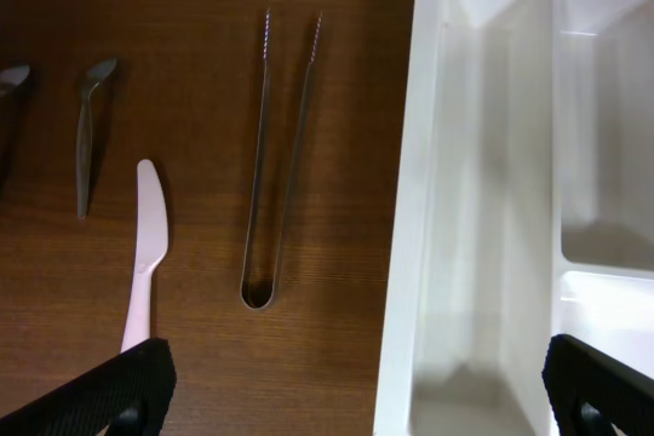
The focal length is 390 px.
After exchanging the two side halves of this picture, would the left half contain the pale plastic knife at (151, 212)? -> no
After turning the image 90 degrees counterclockwise, is the pale plastic knife at (151, 212) below or above the silver utensil at (12, 76)? -> above
Sorting detections by x descending, would the silver utensil at (12, 76) come after or before an object sitting exactly at the image centre? -> after
